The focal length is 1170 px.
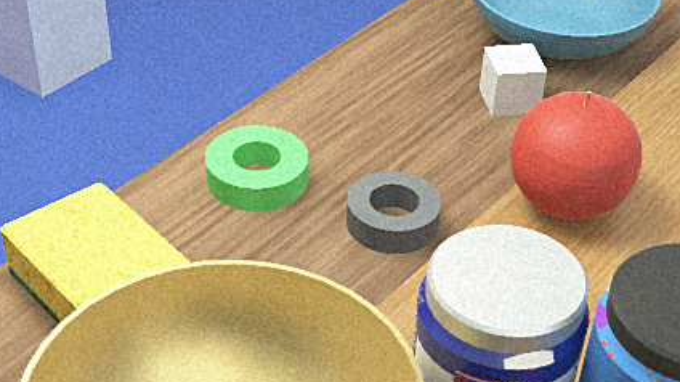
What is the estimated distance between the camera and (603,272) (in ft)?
2.36

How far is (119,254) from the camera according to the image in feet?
2.19

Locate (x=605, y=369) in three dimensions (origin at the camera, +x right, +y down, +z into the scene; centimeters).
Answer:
(12.0, 8.1, 52.5)

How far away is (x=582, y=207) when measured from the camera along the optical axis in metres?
0.72

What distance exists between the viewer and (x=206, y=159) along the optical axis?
0.77 meters

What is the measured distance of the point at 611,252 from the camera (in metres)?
0.73

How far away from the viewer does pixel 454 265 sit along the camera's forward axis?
555mm

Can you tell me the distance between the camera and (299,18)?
8.842ft

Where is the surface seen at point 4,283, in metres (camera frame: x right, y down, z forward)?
(-0.198, 0.055, 0.698)

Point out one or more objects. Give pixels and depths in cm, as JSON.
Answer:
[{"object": "cube", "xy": [512, 79], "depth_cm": 83.0}]

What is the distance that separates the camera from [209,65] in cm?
253.4
